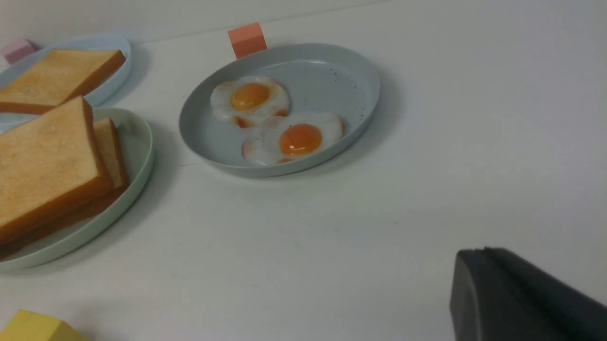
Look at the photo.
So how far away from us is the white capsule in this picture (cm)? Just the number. not in this picture
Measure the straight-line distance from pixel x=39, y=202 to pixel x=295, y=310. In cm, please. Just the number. 20.7
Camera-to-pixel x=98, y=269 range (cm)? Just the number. 31.8
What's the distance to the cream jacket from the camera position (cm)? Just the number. no cream jacket visible
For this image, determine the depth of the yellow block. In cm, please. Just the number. 25.0
